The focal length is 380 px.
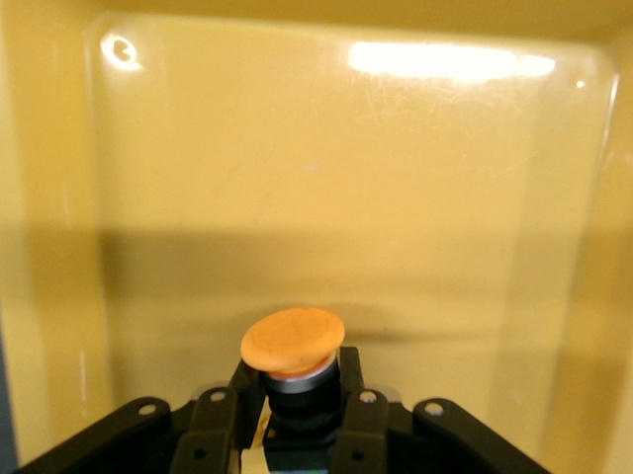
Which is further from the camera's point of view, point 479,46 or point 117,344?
point 117,344

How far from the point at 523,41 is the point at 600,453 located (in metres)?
0.18

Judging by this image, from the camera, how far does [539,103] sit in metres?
0.16

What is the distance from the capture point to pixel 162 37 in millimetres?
153

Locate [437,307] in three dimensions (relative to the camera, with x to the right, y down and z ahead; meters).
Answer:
(0.056, 0.033, 0.179)

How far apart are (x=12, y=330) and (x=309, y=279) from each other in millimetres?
118

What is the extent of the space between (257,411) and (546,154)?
0.16 m

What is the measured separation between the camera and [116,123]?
0.16 metres

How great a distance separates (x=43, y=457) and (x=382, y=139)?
0.15 m

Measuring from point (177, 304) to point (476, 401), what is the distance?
15.4 centimetres

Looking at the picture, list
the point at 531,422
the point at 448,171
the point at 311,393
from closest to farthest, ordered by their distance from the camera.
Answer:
the point at 311,393 < the point at 448,171 < the point at 531,422

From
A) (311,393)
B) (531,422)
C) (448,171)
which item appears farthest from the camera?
(531,422)

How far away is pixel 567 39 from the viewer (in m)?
0.15

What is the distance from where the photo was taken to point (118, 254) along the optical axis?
0.17m

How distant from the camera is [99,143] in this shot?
160 mm

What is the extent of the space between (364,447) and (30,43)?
0.17 meters

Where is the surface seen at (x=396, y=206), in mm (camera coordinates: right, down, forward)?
(34, -14, 169)

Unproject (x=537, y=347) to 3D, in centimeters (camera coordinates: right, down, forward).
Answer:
(10.6, 5.3, 18.5)

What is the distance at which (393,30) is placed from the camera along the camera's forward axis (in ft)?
0.50

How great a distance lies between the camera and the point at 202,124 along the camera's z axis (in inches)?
6.31

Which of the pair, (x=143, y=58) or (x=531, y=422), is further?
(x=531, y=422)

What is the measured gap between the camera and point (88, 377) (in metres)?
0.17

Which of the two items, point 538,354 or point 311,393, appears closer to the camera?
point 311,393
